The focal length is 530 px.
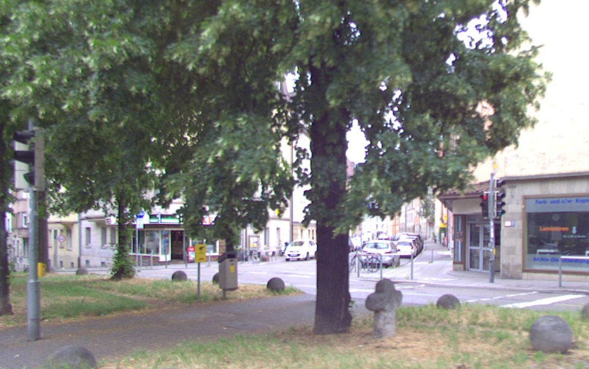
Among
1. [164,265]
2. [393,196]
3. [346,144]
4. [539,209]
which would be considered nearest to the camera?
[393,196]

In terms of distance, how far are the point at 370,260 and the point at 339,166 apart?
63.0ft

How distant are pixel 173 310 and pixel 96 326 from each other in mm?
2162

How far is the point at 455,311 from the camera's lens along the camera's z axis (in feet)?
31.0

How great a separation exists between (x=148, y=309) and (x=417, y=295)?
7.16m

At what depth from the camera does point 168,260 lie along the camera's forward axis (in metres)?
38.5

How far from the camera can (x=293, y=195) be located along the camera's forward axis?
257 inches

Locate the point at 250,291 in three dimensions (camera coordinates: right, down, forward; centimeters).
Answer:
(-113, 273, 1406)

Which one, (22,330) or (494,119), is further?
(22,330)

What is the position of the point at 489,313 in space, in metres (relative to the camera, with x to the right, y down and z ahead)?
(3.49, 2.22, 9.03)

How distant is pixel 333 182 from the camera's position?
6.62 meters

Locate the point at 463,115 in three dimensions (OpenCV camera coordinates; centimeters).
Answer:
(225, -89, 699)

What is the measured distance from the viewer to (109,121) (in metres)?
7.98

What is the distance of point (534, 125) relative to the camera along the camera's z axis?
8715 mm

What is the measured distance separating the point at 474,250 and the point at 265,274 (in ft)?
33.7

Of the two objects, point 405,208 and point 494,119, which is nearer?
point 405,208

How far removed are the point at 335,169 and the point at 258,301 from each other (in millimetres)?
6967

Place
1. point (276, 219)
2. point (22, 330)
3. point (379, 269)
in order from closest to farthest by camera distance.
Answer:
point (276, 219) < point (22, 330) < point (379, 269)

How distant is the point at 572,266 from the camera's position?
651 inches

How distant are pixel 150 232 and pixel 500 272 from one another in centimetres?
2699

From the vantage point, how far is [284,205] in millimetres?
6531

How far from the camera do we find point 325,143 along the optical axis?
25.4 ft

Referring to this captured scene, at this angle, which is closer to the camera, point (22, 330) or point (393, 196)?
point (393, 196)
